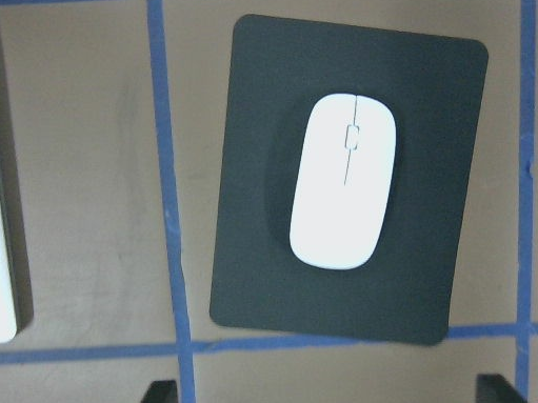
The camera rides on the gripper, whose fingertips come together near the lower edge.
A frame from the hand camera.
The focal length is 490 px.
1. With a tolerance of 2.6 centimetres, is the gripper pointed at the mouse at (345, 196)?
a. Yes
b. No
b
